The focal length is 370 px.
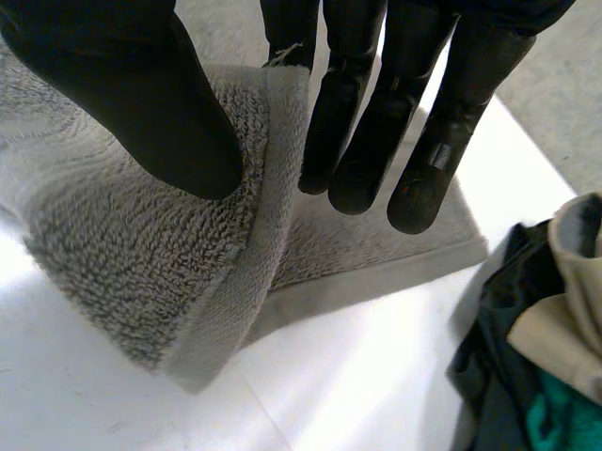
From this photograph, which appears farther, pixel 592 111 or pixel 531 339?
pixel 592 111

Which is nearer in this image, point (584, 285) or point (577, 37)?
point (584, 285)

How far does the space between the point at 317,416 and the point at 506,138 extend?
1.462ft

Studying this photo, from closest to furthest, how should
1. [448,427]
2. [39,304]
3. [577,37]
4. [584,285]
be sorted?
[39,304], [584,285], [448,427], [577,37]

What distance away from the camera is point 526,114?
524 millimetres

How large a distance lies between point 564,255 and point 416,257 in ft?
0.311

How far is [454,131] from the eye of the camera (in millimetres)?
113

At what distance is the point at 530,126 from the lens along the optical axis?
52.6 centimetres

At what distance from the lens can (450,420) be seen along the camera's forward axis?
0.713 ft

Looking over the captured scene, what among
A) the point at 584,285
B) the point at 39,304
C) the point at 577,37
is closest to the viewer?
the point at 39,304

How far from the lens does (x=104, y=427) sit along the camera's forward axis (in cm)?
13.6

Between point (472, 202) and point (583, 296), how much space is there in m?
0.182

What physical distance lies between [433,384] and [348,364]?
2.47 inches

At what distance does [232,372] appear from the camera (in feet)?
0.553

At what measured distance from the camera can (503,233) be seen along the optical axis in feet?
1.147

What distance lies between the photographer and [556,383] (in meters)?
0.201

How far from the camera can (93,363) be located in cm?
14.3

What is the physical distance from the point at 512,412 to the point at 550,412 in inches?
0.75

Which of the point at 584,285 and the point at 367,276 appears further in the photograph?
the point at 367,276

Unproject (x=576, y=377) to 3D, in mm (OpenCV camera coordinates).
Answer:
(137, 76, 180)

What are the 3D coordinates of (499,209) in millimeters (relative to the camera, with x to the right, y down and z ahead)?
(203, -12, 369)

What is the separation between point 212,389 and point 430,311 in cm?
15.7

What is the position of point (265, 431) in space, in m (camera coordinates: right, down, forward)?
(-0.014, 0.093, 0.164)
